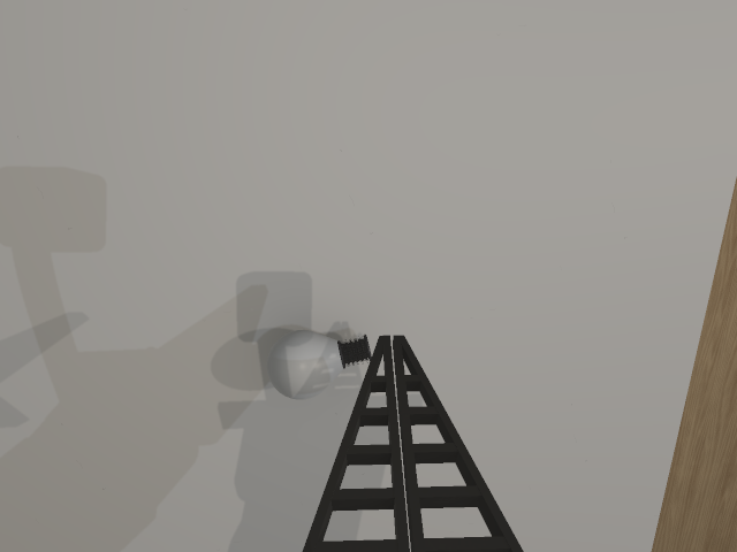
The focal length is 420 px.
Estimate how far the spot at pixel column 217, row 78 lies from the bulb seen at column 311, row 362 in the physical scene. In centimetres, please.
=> My estimate is 16 cm.
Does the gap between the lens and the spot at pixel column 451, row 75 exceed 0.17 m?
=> Yes
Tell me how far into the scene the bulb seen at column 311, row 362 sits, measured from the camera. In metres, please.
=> I'd say 0.22 m.
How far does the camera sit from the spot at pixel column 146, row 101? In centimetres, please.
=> Depth: 22 cm.
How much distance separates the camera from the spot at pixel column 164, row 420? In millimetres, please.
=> It's 256 mm away.
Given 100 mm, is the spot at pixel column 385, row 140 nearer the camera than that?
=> No
